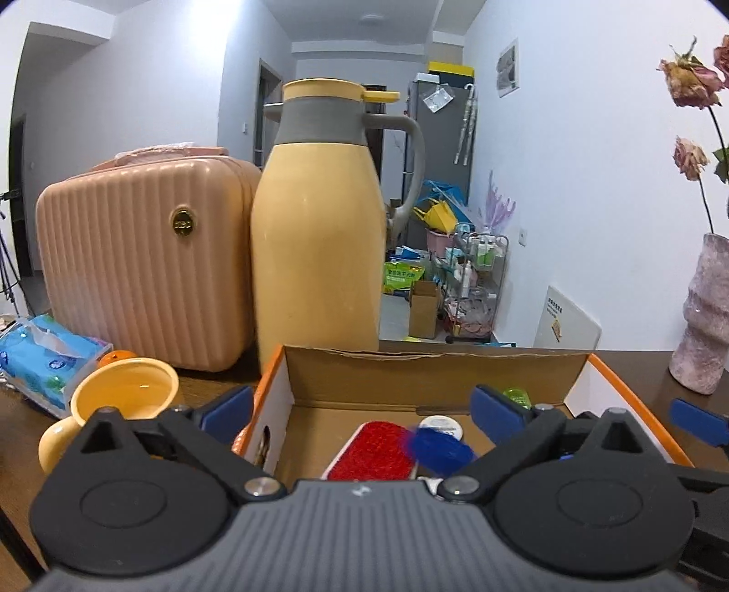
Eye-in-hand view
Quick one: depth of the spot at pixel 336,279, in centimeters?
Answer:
31.3 centimeters
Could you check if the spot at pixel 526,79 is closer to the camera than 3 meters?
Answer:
yes
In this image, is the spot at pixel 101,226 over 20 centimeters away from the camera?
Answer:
yes
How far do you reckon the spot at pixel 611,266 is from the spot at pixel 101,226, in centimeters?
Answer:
125.6 centimeters
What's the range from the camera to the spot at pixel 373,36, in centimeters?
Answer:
319.8 centimeters
